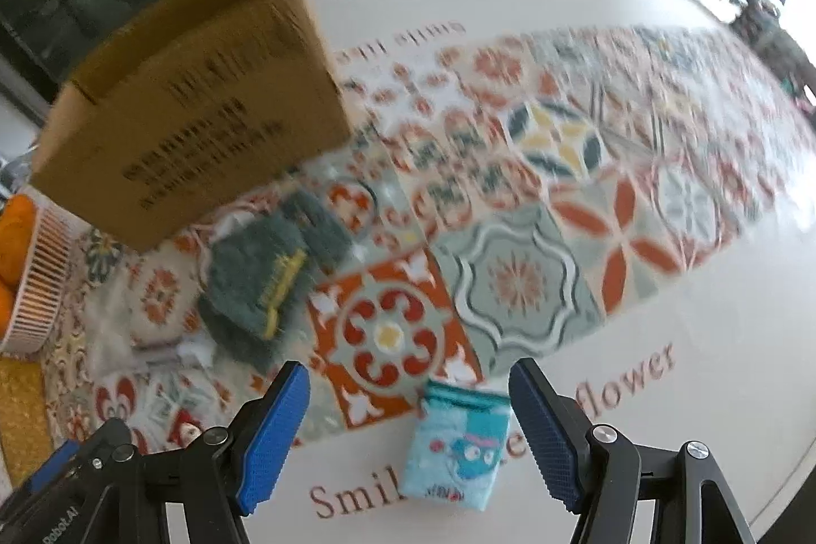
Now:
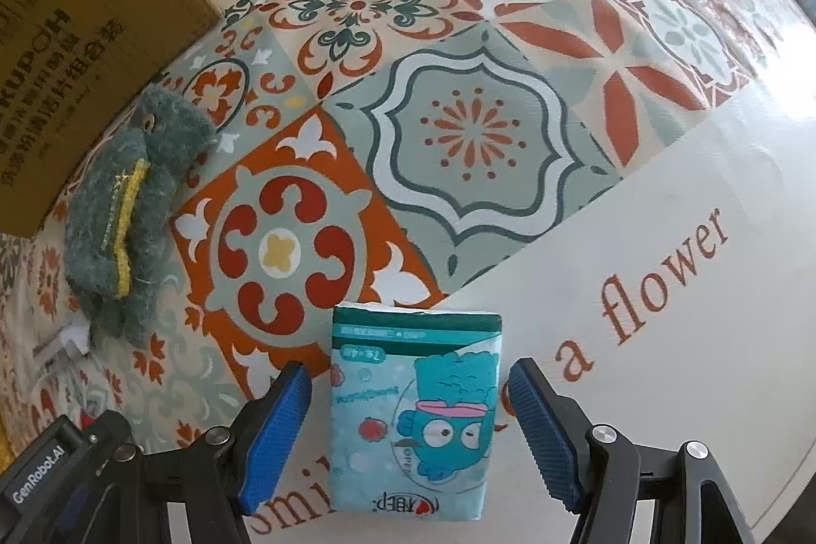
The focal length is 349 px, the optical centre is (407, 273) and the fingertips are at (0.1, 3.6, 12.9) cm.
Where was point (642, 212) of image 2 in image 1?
[613, 345]
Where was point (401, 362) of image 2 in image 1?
[460, 411]
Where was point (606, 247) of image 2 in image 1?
[584, 365]
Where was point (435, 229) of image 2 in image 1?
[486, 341]
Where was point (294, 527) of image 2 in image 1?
[353, 513]
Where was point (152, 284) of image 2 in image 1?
[286, 334]
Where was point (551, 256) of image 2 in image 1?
[550, 366]
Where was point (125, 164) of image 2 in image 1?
[287, 249]
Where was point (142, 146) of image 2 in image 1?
[300, 240]
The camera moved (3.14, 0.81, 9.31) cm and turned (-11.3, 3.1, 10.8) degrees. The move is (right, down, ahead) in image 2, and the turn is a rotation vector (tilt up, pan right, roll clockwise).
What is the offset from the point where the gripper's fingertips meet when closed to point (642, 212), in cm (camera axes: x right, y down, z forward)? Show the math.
Match in image 1: (613, 345)
Lens distortion: too large to triangulate
Depth by eye ≈ 12.4 cm
Right of the camera ≈ 10.1 cm
Down from the camera ≈ -2.6 cm
Offset = (right, down, depth) − fingertips = (10.1, -2.6, 12.4) − (0.1, 3.6, 12.9) = (10.0, -6.2, -0.5) cm
Between the fingers? no
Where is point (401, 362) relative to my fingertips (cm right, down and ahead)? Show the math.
Match in image 1: (460, 411)
Lens distortion: too large to triangulate
Depth by eye ≈ 9.9 cm
Right of the camera = (x − centre x) × depth ÷ focal length = (401 − 407) × 9.9 ÷ 349 = -0.2 cm
Down from the camera = (y − centre y) × depth ÷ focal length = (362 − 273) × 9.9 ÷ 349 = 2.5 cm
Offset = (right, down, depth) − fingertips = (-0.2, 2.5, 9.9) − (0.1, 3.6, 12.9) = (-0.3, -1.1, -3.0) cm
Between the fingers? maybe
